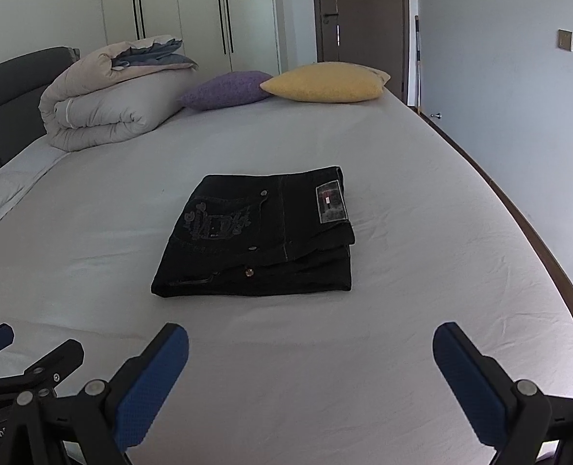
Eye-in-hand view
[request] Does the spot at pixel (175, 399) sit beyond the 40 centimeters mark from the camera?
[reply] No
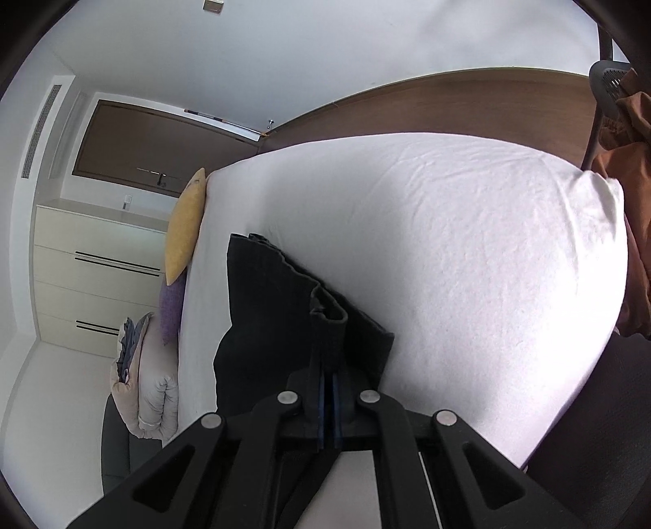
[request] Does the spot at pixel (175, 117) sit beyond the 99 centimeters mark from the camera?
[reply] Yes
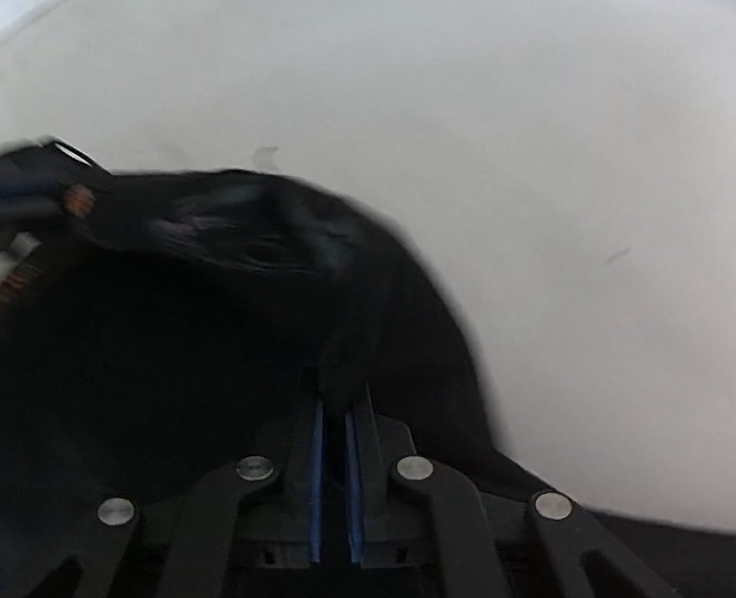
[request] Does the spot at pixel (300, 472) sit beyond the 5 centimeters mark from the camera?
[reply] Yes
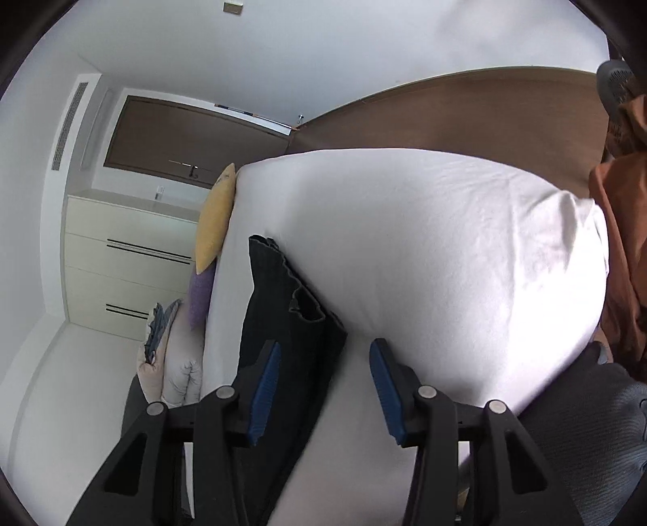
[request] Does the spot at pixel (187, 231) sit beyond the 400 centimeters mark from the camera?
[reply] No
